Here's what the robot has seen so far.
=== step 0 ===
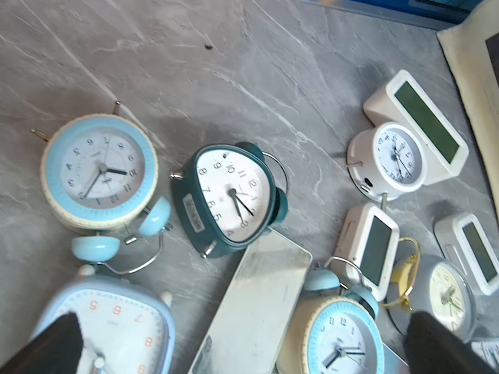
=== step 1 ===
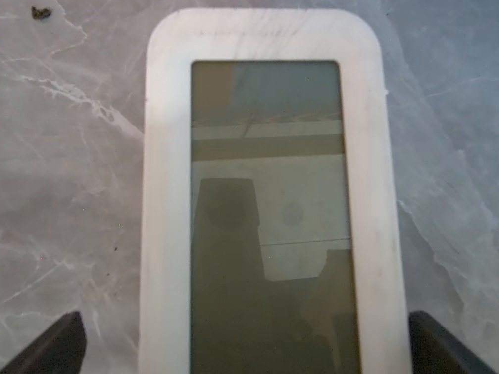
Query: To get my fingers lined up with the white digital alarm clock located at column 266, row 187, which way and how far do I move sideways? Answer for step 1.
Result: Right: 0.2in
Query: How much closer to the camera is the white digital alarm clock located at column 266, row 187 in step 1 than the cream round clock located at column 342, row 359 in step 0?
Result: 7.1in
